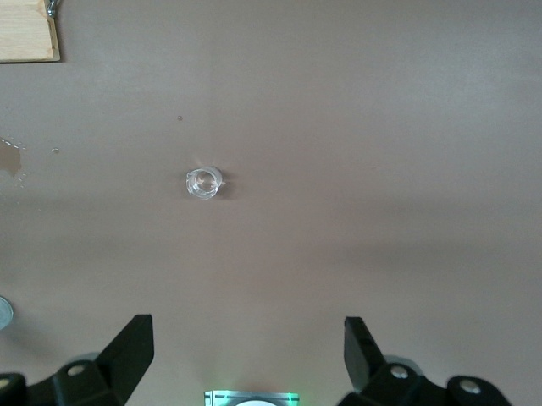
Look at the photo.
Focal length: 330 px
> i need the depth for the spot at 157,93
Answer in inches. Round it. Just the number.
21
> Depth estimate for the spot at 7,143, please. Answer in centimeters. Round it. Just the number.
55
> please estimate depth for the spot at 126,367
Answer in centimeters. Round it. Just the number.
12
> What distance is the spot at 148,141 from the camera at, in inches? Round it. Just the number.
22
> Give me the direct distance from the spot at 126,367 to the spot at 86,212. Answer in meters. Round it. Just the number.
0.54
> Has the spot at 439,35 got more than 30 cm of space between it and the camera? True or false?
True
